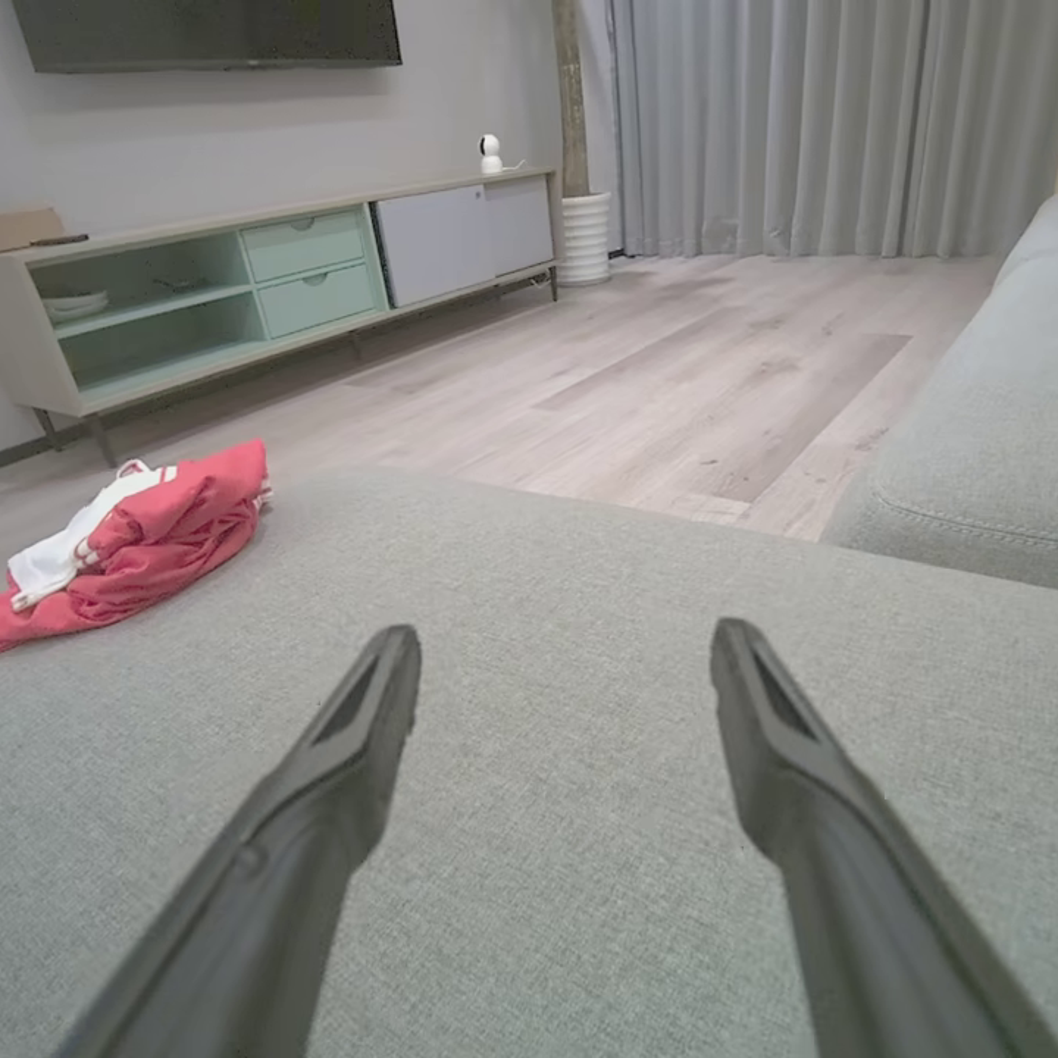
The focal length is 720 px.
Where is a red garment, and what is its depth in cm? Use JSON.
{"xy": [174, 531], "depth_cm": 42.5}
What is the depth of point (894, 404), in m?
1.609
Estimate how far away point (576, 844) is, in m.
0.236
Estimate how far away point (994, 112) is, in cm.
278.7
